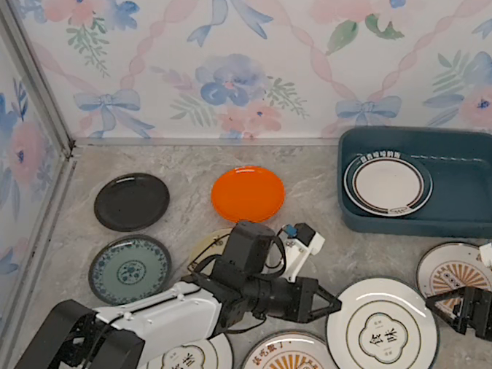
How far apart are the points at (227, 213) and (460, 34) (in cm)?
57.8
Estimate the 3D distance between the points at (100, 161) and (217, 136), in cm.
26.4
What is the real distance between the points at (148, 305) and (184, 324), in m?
0.051
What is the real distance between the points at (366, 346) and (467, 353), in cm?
20.1
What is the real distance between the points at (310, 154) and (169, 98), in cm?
33.2
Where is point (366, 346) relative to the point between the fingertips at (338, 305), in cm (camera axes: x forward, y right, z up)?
-1.6, 4.3, -6.2
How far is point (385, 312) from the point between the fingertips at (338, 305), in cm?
7.8
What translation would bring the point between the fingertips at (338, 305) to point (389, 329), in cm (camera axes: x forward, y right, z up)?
-0.4, 8.0, -3.8
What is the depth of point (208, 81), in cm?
114.8
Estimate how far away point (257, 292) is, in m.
0.767
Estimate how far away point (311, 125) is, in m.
1.238
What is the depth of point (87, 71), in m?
1.121
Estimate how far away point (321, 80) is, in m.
1.147
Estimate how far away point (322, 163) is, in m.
1.199
